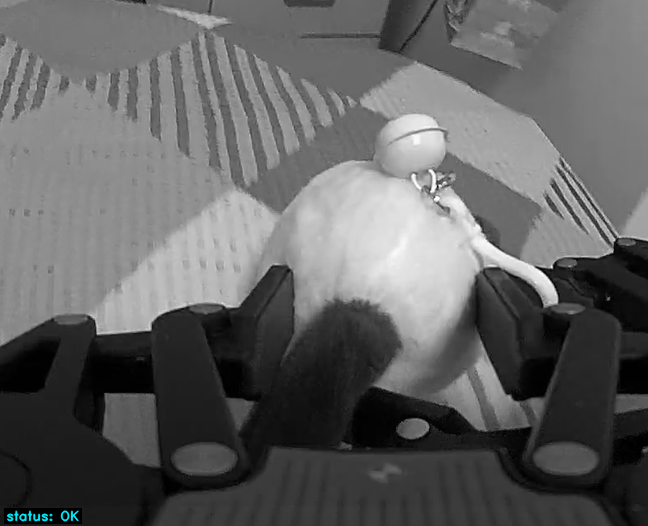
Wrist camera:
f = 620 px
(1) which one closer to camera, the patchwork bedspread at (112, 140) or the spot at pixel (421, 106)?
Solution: the patchwork bedspread at (112, 140)
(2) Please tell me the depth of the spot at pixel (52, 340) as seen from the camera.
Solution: Its depth is about 9.4 centimeters.
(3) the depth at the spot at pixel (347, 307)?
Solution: Approximately 14.3 centimeters.
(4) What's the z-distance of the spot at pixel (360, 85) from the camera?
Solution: Roughly 37.4 centimeters.
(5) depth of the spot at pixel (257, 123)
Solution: I'd estimate 31.7 centimeters.
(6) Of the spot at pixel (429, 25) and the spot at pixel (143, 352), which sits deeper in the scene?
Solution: The more distant is the spot at pixel (429, 25).
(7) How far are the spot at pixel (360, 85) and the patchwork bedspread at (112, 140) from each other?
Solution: approx 16.5 centimeters
